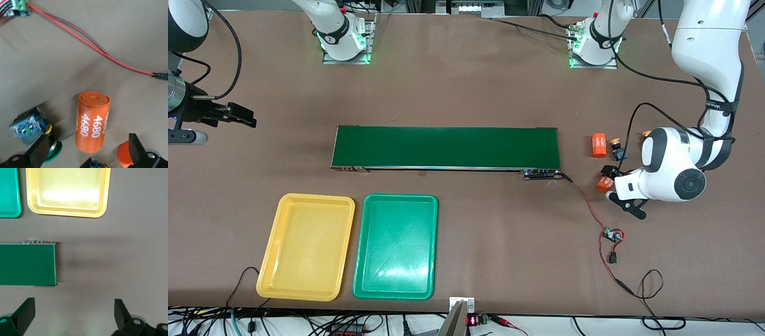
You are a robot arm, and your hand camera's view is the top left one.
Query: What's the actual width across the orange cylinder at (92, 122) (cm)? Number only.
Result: 4.1
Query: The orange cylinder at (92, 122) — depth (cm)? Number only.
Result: 17.6
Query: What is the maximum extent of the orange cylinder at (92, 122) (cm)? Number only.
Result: 8.8
